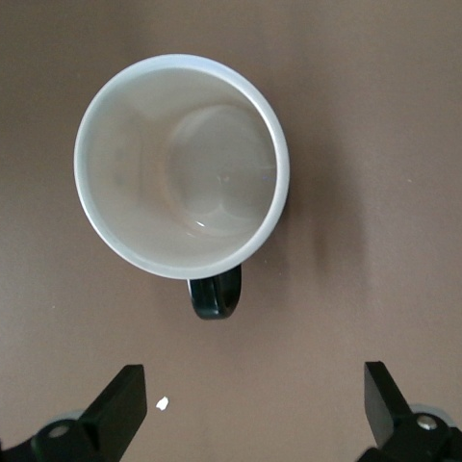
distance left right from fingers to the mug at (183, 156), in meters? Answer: left by 0.052 m
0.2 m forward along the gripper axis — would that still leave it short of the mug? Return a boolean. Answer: false
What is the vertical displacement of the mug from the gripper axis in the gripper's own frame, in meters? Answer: up by 0.100 m
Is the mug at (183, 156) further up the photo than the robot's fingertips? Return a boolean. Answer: true
